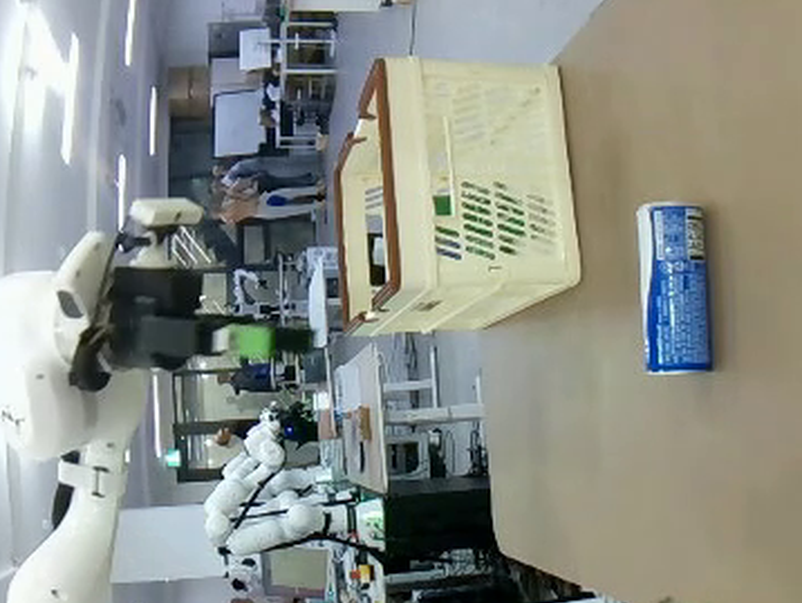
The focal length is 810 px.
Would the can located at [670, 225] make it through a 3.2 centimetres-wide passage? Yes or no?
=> no
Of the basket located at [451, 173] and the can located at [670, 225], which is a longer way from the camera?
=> the basket
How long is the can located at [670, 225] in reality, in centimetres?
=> 13.0 centimetres
